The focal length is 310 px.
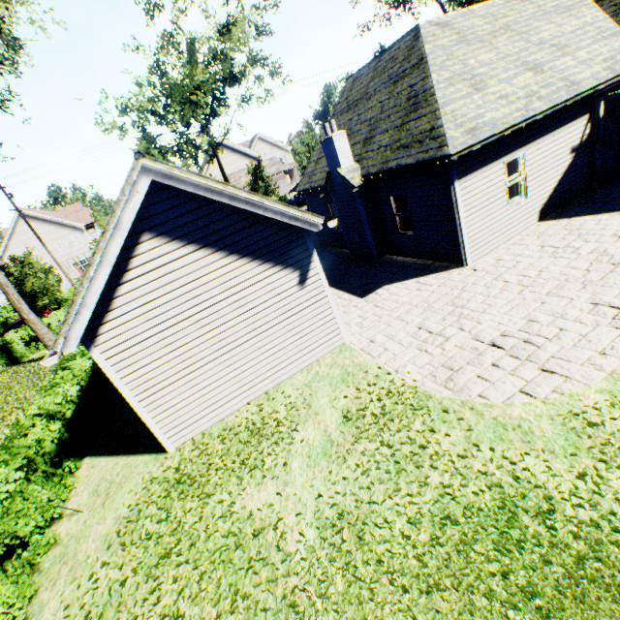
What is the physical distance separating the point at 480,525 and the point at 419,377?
2.92 metres

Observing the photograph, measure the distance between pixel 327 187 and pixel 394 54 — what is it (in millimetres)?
6436

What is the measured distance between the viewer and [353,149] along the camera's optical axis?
13.5 meters

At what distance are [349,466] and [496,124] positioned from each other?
1009 cm

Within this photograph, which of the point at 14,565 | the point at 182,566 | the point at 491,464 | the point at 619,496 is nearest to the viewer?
the point at 619,496

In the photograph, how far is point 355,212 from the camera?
13.0 m

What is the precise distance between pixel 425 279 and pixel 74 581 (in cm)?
1085

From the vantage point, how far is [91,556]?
558 centimetres

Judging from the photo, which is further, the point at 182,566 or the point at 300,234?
the point at 300,234

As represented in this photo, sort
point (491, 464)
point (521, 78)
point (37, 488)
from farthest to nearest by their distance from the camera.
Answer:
1. point (521, 78)
2. point (37, 488)
3. point (491, 464)

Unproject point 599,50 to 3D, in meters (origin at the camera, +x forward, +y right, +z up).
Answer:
(11.38, 10.61, 9.51)

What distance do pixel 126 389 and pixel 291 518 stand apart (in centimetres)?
426

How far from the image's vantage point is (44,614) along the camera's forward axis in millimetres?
4930

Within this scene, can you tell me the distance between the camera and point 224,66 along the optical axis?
20062 mm

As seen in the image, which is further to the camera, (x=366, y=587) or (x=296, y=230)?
(x=296, y=230)

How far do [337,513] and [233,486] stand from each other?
2160 mm

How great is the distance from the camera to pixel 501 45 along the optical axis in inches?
460

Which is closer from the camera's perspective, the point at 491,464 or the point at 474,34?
the point at 491,464

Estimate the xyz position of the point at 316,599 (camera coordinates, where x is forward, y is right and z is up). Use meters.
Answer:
(3.86, 0.08, -3.60)

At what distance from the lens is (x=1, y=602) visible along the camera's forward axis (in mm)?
4652

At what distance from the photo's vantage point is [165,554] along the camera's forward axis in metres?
5.03

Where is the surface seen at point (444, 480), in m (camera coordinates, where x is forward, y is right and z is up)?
(4.54, 1.96, -2.49)

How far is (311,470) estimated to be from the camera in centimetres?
549
